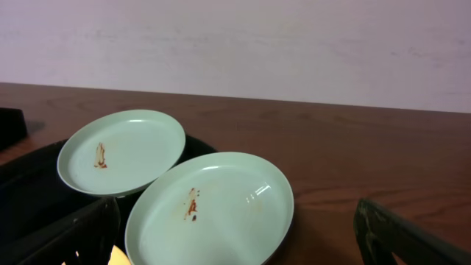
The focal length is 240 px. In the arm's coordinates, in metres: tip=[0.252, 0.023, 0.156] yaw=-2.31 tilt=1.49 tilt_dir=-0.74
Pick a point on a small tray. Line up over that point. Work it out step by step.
Small tray: at (38, 199)
Going straight down, the gripper lands: below the picture
Gap right in the picture ≈ -0.267 m
Gap up in the picture ≈ 0.167 m
Picture right, in the arm's axes = (cos(yaw), sin(yaw)) = (cos(-2.31), sin(-2.31)) = (-0.674, -0.739)
Picture up, in the arm's axes = (-sin(yaw), cos(yaw)) = (0.739, -0.674)
Move = gap right × picture right + gap up × picture up = -0.267 × (-0.674, -0.739) + 0.167 × (0.739, -0.674) = (0.303, 0.085) m
Target = tip + move = (0.252, 0.023) + (0.303, 0.085) = (0.555, 0.108) m
Distance to move = √(0.303² + 0.085²) = 0.315 m
Lined up before the move (within 0.02 m)? 0.315 ≥ 0.02, so no
